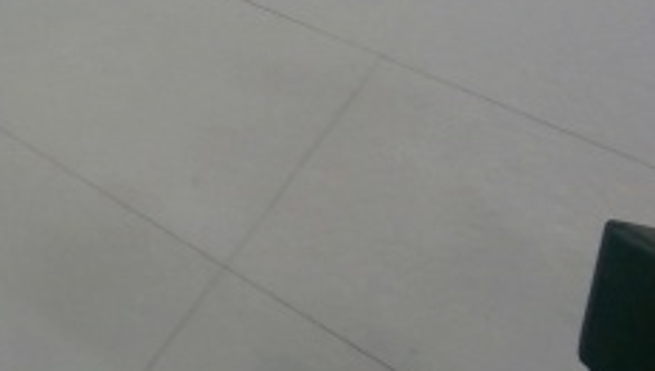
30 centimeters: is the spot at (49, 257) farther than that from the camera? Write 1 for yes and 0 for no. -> 0
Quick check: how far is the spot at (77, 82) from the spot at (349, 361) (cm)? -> 14
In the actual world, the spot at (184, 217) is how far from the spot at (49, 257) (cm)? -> 4
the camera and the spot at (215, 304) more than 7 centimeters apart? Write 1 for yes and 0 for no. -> 1
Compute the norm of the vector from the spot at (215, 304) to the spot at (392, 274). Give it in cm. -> 5
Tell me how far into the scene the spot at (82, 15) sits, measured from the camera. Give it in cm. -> 23
